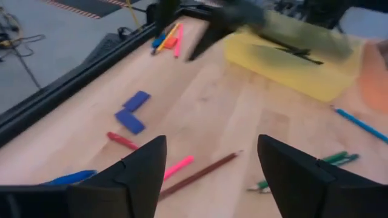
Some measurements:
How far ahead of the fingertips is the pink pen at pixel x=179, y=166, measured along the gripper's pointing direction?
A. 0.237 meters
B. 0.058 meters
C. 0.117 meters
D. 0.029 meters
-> C
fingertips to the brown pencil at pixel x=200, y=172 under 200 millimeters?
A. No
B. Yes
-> B
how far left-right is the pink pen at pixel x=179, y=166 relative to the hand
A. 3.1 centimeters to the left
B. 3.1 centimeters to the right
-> A
